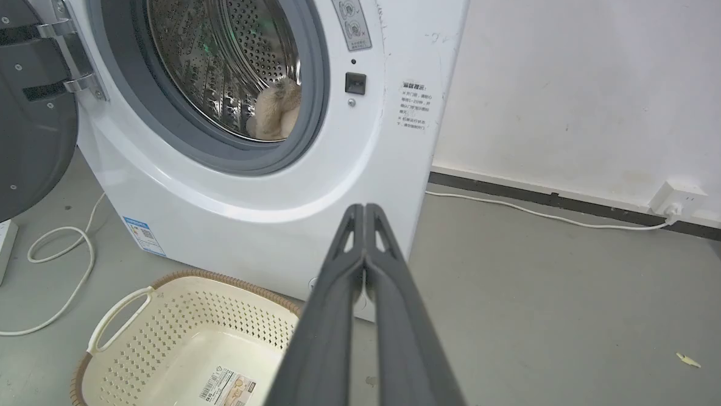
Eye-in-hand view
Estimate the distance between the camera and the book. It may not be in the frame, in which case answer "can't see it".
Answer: can't see it
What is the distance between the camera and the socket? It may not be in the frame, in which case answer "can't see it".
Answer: Approx. 77 cm.
